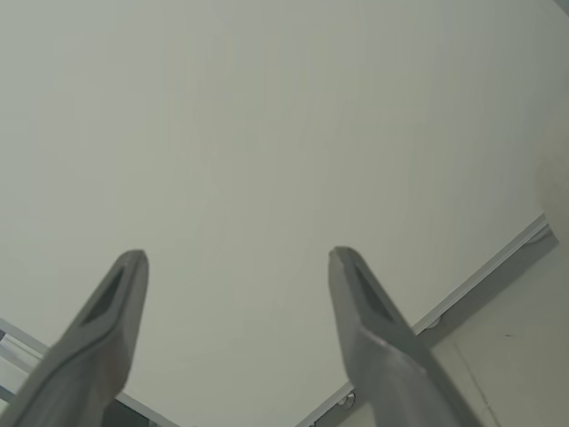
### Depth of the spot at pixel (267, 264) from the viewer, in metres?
Approx. 0.754 metres

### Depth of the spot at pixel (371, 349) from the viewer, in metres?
Approx. 0.089 metres

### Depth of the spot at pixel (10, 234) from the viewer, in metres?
Approx. 0.698 metres

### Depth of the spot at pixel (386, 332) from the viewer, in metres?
Approx. 0.089 metres

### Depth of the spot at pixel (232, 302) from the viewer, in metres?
Approx. 0.781 metres

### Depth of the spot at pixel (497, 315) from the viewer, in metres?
Approx. 0.811 metres

